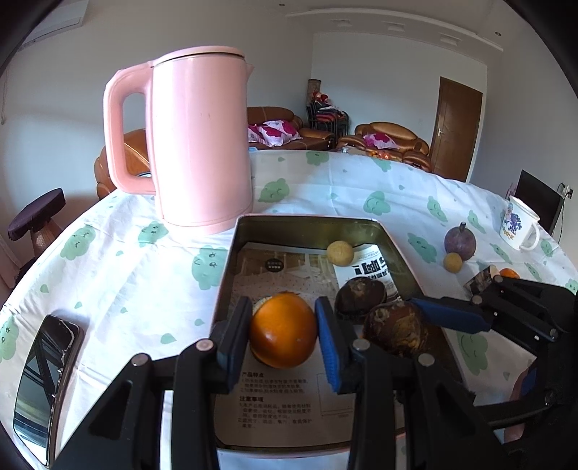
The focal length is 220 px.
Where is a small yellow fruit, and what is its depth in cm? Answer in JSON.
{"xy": [340, 252], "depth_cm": 21.5}
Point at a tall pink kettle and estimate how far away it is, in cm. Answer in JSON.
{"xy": [193, 90], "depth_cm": 17.3}
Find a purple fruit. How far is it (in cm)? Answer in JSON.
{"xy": [460, 240], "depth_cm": 22.6}
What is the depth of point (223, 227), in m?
0.27
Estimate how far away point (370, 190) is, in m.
0.37
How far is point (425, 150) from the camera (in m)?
2.94
